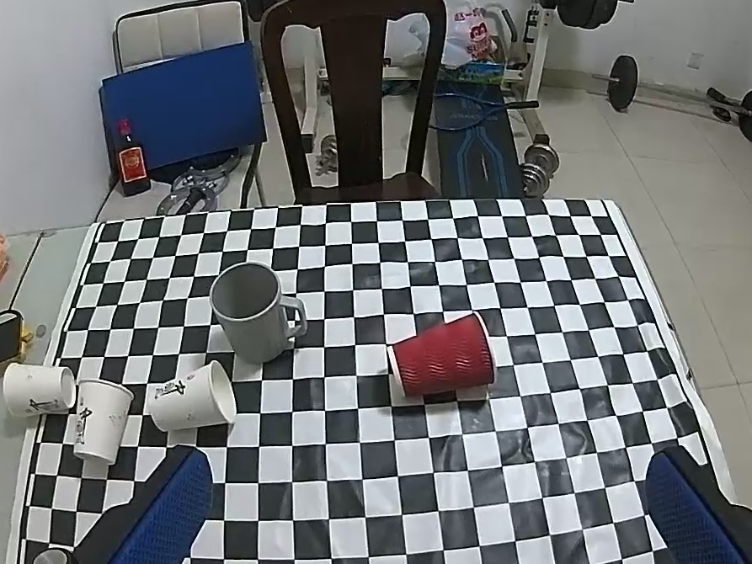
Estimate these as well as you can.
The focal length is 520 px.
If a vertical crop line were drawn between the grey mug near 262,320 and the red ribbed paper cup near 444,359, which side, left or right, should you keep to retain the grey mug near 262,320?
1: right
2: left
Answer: 2: left
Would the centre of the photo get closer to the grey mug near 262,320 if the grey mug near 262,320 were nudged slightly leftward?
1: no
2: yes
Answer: 1: no
